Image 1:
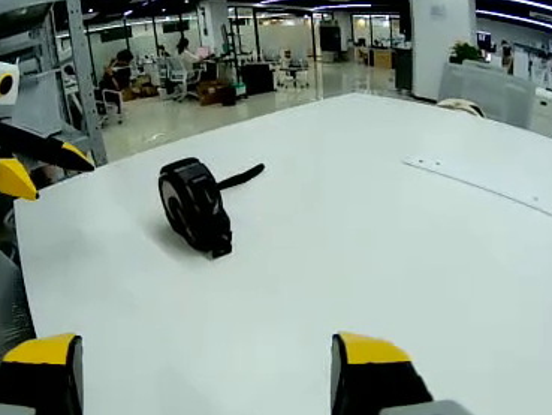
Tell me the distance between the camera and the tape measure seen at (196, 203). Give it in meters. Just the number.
0.304
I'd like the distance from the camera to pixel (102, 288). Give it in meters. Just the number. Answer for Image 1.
0.269
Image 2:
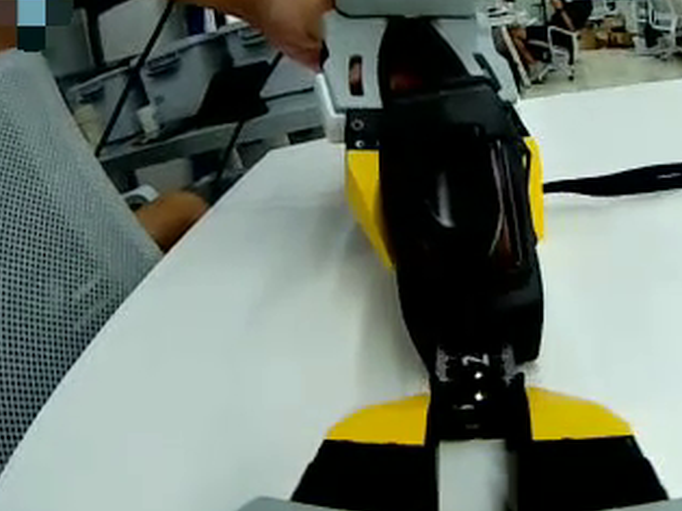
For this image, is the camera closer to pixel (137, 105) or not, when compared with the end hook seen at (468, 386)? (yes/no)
No
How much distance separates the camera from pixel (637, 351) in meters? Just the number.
0.122
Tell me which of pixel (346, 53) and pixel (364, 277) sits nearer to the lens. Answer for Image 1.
pixel (364, 277)
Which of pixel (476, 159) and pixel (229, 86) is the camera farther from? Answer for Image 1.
pixel (229, 86)
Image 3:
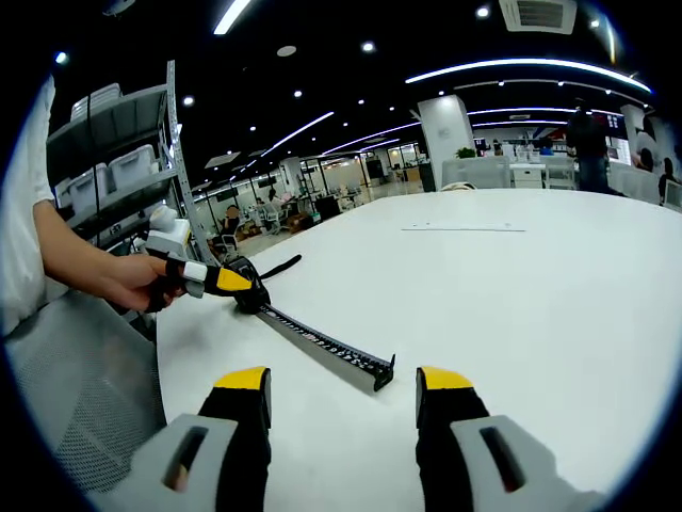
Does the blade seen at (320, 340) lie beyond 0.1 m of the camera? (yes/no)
Yes
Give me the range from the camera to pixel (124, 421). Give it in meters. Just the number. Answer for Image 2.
0.165
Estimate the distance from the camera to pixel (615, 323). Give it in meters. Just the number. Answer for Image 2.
0.136
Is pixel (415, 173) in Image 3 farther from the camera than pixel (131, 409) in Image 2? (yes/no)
Yes
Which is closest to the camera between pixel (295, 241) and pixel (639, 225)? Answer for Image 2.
pixel (639, 225)
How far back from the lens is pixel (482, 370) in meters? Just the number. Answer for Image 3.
0.139
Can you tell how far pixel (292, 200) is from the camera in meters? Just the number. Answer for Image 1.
0.422
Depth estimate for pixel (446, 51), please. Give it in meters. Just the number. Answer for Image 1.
3.884
